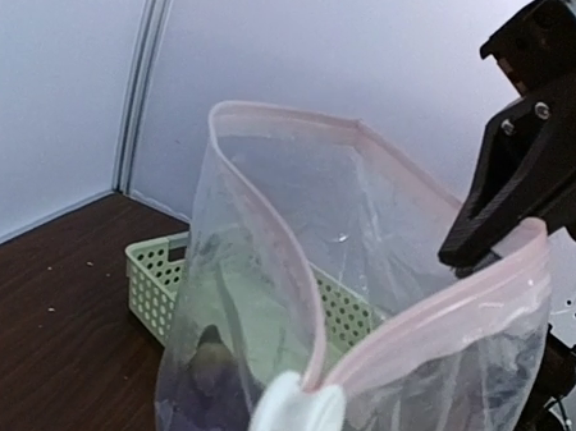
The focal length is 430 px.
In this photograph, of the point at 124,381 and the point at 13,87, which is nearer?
the point at 124,381

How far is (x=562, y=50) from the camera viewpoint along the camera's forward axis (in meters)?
0.117

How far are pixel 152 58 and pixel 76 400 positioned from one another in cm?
60.2

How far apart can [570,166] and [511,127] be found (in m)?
0.042

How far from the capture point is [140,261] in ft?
1.578

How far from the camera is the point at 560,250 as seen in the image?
0.617 meters

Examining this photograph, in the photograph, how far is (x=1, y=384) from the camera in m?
0.331

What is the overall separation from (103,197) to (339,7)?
520 millimetres

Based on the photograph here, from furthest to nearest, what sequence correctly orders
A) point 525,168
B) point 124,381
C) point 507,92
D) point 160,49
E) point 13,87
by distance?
point 160,49 → point 507,92 → point 13,87 → point 124,381 → point 525,168

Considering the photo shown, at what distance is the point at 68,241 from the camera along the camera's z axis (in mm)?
583

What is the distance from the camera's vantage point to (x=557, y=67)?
12.4 cm

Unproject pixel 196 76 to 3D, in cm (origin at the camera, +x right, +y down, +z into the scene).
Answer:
(-16.0, -24.5, 71.9)

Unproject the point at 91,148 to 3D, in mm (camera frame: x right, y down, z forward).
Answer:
(-347, -121, 705)

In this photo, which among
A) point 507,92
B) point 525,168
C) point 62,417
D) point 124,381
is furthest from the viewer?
point 507,92

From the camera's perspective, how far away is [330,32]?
2.078ft

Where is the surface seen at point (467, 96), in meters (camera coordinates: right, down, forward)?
(0.271, -0.184, 0.599)

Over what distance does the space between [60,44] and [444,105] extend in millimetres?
580

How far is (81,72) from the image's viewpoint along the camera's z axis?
0.607 m

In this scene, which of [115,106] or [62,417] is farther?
[115,106]

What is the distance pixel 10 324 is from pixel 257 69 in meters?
0.524

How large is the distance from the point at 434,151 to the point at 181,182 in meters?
0.450

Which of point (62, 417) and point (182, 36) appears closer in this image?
point (62, 417)

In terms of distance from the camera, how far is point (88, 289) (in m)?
0.503
